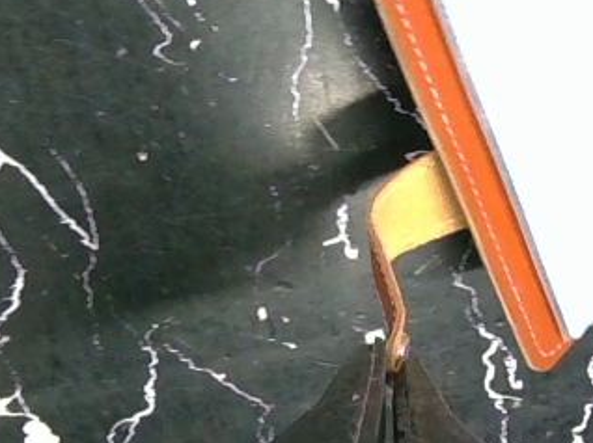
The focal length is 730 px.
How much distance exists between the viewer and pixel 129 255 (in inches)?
7.54

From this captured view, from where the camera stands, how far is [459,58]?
150 millimetres

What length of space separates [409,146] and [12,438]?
0.133 m

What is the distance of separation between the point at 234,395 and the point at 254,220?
0.176ft

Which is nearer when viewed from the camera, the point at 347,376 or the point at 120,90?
the point at 347,376

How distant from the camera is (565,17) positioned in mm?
157

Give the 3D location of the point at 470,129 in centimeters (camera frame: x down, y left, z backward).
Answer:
(-2.0, -3.7, -15.5)

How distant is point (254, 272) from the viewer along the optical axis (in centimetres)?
19.8

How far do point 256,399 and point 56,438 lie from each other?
5.5 cm

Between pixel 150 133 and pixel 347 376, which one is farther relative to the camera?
pixel 150 133

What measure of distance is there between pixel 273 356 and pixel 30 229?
0.071 metres

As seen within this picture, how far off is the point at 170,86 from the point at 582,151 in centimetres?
9.7

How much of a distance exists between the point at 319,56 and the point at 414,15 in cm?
3.7

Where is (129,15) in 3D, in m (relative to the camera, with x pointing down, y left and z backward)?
(-0.045, 0.036, -0.171)

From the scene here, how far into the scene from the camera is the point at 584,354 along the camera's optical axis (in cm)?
22.4

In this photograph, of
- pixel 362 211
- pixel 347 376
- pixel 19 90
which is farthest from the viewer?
pixel 362 211

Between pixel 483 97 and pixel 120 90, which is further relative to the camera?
pixel 120 90

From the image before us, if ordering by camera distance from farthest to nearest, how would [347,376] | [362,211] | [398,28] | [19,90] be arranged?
[362,211]
[19,90]
[398,28]
[347,376]

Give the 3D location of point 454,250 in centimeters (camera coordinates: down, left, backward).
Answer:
(0.8, -4.5, -20.4)

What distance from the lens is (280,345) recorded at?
207 millimetres

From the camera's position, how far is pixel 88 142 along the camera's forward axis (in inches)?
7.09

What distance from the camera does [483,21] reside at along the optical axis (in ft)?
0.489

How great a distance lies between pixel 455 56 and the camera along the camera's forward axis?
0.151 metres
